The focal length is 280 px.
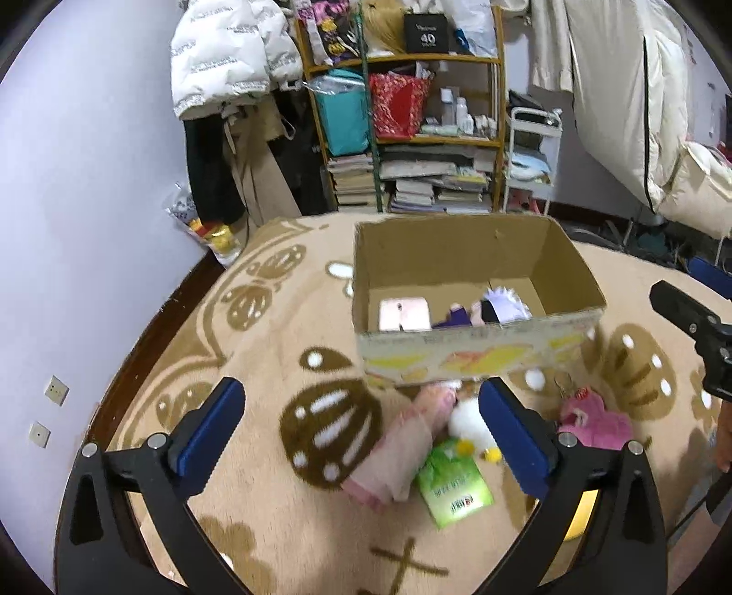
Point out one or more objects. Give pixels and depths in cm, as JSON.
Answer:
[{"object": "green packet", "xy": [452, 487], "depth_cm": 18.4}, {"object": "pink folded cloth", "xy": [403, 446], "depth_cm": 21.2}, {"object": "small white fluffy toy", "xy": [466, 423], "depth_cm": 21.2}]

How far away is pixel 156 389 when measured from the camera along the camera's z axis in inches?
12.69

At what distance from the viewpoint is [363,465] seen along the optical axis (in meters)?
0.214

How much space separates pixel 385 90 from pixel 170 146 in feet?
2.817

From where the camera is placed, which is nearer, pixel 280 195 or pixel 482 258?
pixel 482 258

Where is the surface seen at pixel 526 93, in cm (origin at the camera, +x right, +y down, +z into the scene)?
(69.2, -86.1, 79.3)

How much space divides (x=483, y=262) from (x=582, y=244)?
293 millimetres

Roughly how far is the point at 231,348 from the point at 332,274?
182mm

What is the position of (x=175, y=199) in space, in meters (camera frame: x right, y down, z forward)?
(-0.732, -0.390, 0.885)

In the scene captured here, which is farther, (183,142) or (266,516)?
(183,142)

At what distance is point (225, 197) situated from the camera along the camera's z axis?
0.912 metres

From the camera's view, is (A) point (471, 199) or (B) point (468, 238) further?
(A) point (471, 199)

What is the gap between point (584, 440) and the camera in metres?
0.168

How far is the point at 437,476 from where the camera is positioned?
19.6 cm

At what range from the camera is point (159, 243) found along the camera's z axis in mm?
909

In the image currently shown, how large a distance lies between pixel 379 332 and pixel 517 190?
48.65 inches

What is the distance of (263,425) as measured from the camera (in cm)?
26.9

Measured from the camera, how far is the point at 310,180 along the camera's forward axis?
110.9 centimetres
